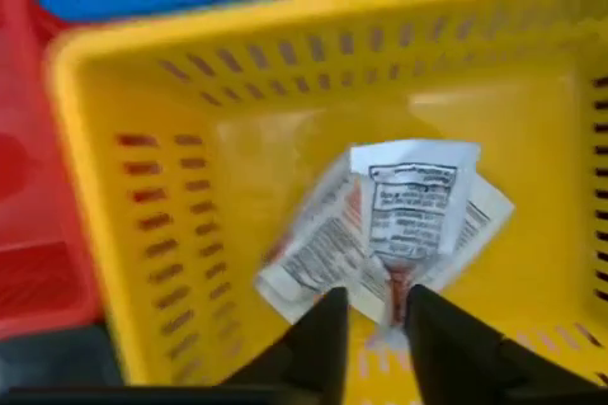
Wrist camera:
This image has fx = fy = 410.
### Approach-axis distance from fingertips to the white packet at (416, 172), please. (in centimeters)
The along-axis distance from the fingertips to the white packet at (416, 172) works out to 1.8 centimeters.

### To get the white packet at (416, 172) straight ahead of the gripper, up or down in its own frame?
To aim directly at the white packet at (416, 172), the end effector must shift, in its own frame, up.

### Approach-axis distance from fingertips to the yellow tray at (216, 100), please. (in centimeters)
The along-axis distance from the fingertips to the yellow tray at (216, 100) works out to 3.7 centimeters.

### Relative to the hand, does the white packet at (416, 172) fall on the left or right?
The lateral correction needed for the white packet at (416, 172) is to the right.

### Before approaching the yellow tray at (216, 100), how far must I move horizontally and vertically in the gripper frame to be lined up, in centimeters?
To line the gripper up with the yellow tray at (216, 100) in its own frame, it should move 4.7 centimeters to the left and 4.9 centimeters up.

